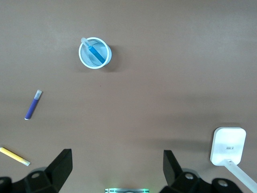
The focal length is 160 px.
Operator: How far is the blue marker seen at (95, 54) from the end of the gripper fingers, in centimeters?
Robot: 39.1 centimeters
